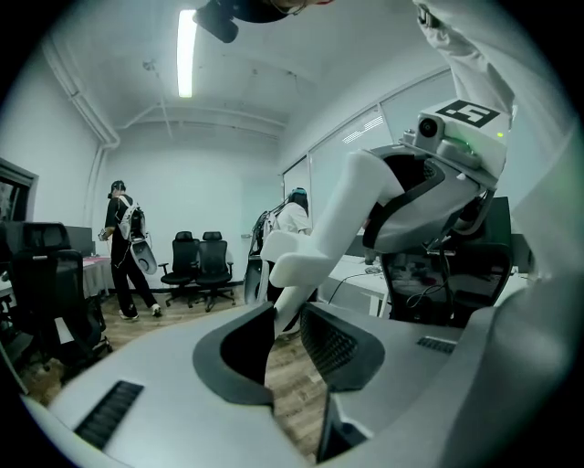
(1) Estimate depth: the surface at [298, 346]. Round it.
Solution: Roughly 110 cm.
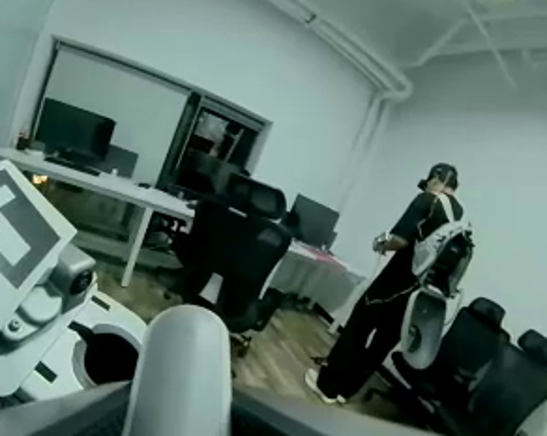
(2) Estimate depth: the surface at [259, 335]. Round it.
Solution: Roughly 235 cm.
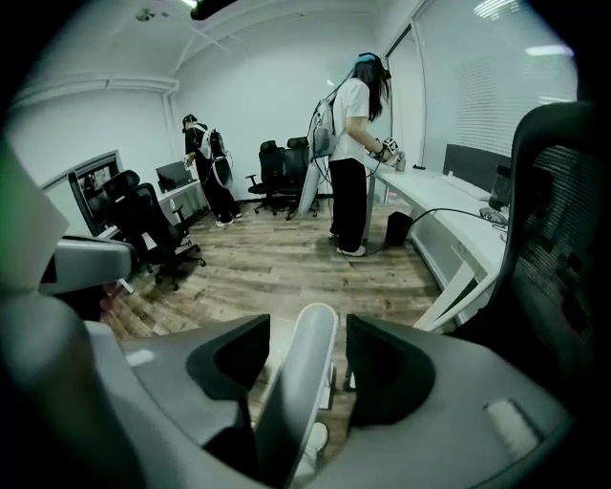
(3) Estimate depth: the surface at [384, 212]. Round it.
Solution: Roughly 205 cm.
